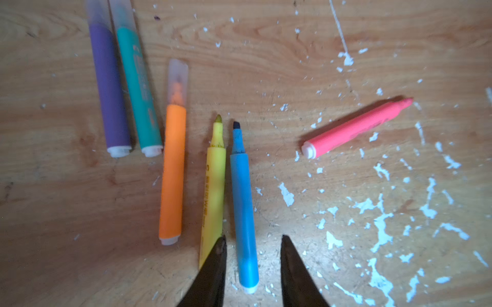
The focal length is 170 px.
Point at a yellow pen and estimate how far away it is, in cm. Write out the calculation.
Position in the image: (216, 151)
Edges: (204, 191), (224, 192)
Size in pixels = √((224 − 204)² + (192 − 191)²) = 20 px
Actual size ≈ 1.5 cm
Depth = focal length × actual size ÷ size in pixels = 170 × 1.5 ÷ 20 = 12.8 cm
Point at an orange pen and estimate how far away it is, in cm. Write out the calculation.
Position in the image: (171, 193)
Edges: (169, 244), (180, 61)
Size in pixels = √((180 − 169)² + (244 − 61)²) = 183 px
Actual size ≈ 13.8 cm
Depth = focal length × actual size ÷ size in pixels = 170 × 13.8 ÷ 183 = 12.8 cm
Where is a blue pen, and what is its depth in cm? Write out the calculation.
Position in the image: (239, 164)
Edges: (234, 208), (252, 206)
Size in pixels = √((252 − 234)² + (208 − 206)²) = 18 px
Actual size ≈ 1.5 cm
Depth = focal length × actual size ÷ size in pixels = 170 × 1.5 ÷ 18 = 14.2 cm
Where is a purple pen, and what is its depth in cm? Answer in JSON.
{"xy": [116, 132], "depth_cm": 12.9}
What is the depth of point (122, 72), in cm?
14.7
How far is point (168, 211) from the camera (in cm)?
12.8
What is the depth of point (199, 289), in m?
0.062
